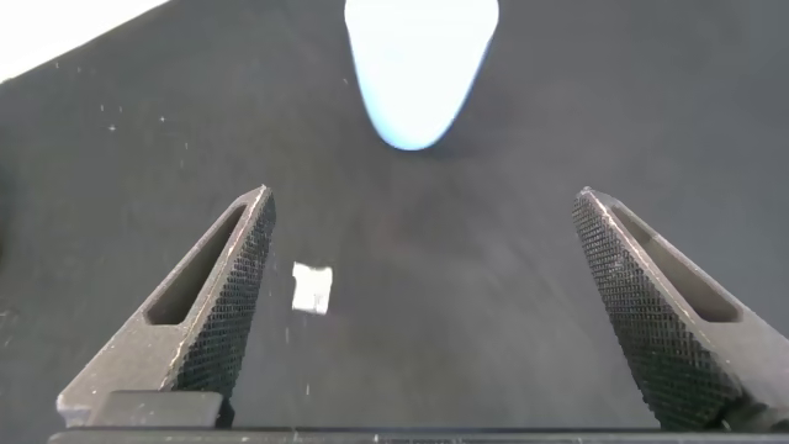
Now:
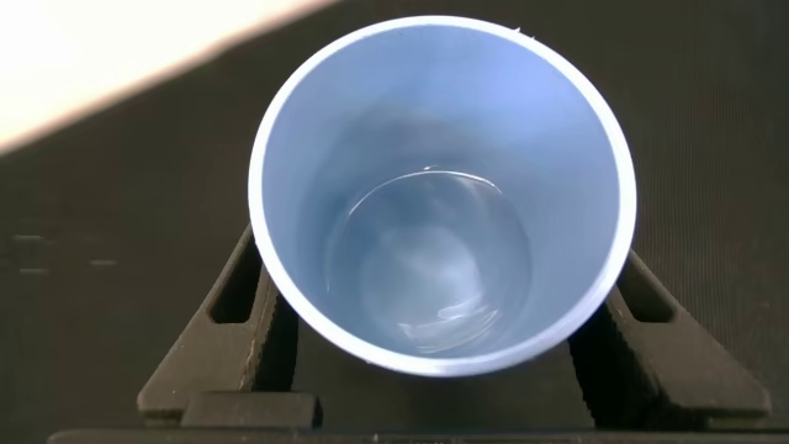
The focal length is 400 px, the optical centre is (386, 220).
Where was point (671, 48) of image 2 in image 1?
out of view
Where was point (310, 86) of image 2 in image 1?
out of view
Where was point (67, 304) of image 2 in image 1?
[139, 145]
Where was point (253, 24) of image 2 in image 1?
out of view
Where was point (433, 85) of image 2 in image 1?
out of view
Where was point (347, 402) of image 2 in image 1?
[343, 181]
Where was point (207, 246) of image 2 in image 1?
[235, 101]
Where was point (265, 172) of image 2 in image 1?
out of view
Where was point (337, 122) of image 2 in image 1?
out of view
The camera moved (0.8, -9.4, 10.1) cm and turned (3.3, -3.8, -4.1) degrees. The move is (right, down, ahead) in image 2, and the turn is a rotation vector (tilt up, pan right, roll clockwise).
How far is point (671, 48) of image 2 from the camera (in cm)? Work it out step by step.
Match in image 1: out of view, so can't triangulate
Depth ≈ 25.5 cm
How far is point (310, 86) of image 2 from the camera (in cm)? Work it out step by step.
Match in image 1: out of view, so can't triangulate
Depth ≈ 8.8 cm
